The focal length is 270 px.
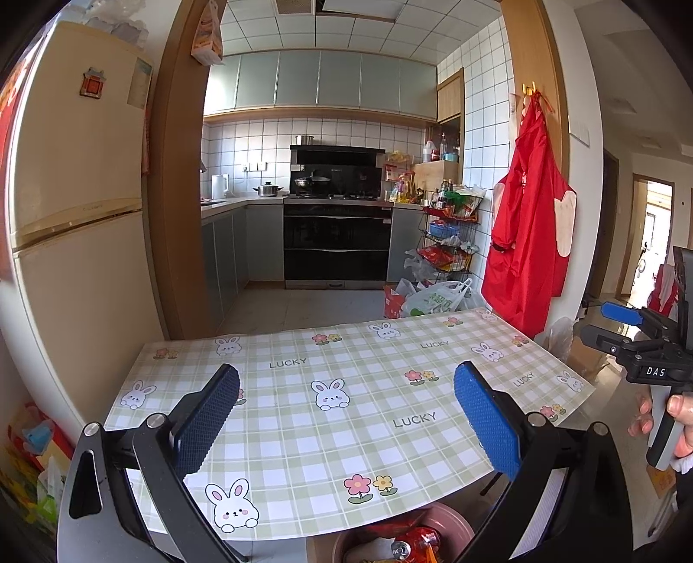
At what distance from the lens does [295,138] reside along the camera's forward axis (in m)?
2.35

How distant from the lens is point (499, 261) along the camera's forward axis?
1116 millimetres

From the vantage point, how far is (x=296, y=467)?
1.179ft

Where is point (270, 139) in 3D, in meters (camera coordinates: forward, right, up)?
(2.326, -0.749, 1.505)

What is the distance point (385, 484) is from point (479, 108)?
2.12 m

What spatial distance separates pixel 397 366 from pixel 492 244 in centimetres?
84.0

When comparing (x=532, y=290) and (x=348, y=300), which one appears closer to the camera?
(x=532, y=290)

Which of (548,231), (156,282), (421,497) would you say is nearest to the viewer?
(421,497)

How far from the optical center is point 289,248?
221.2cm

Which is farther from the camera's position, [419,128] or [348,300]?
[419,128]

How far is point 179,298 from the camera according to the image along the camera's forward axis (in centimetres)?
83.0

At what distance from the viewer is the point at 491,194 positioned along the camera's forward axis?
4.759ft

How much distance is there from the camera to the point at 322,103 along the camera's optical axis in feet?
6.43

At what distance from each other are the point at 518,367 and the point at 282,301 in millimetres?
1794

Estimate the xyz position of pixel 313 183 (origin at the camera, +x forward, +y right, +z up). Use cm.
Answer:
(215.7, -27.0, 89.6)

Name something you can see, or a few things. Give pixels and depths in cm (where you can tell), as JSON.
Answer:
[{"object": "red apron", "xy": [529, 225], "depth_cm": 83.7}, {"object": "table", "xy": [303, 433], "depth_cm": 42.9}, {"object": "cream fridge", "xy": [78, 173]}]

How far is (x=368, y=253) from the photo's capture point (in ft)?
7.55

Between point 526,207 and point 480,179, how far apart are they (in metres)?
0.85
